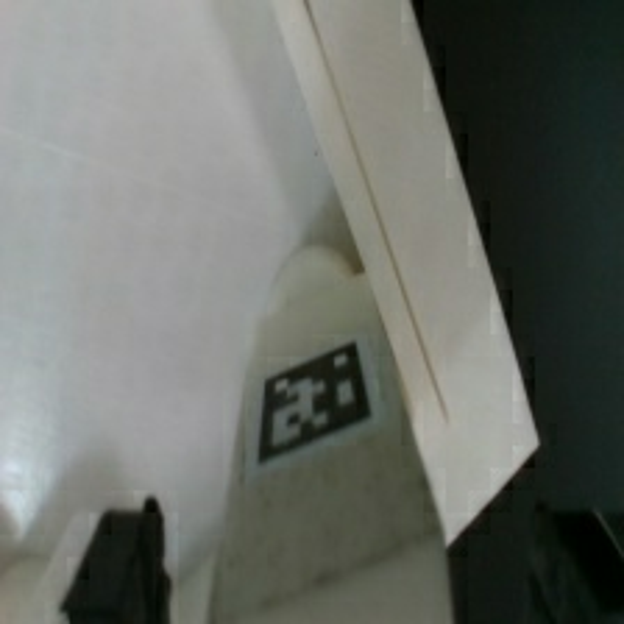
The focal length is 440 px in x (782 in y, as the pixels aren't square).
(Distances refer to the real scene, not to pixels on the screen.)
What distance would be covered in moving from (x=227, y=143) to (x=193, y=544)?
8.1cm

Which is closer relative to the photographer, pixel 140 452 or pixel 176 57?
pixel 176 57

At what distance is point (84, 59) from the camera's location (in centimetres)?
13.0

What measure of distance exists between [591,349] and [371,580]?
0.13 meters

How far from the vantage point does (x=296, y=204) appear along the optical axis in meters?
0.14

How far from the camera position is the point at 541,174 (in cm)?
14.4

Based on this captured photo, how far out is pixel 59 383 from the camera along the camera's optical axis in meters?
0.15

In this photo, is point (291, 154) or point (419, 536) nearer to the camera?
point (419, 536)

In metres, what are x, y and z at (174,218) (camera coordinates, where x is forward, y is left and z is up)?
(0.139, 0.045, 0.016)

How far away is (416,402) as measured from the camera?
0.12m

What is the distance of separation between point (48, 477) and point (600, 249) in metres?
0.19

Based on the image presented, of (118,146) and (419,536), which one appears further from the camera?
(118,146)

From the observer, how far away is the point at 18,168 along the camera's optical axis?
13.4 cm

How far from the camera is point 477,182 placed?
143 mm

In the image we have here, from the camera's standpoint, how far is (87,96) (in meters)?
0.13

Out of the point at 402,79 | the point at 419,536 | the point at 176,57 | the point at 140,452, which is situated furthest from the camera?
the point at 140,452

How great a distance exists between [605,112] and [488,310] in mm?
61

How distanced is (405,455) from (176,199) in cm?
9.3

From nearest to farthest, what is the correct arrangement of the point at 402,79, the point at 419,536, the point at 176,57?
the point at 419,536
the point at 402,79
the point at 176,57

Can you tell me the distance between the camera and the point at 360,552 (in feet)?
0.21

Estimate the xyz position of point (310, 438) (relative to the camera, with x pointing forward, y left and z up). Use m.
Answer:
(0.084, 0.001, -0.014)

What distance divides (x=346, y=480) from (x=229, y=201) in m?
0.08

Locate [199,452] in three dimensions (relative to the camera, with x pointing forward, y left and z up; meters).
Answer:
(0.153, 0.041, -0.028)
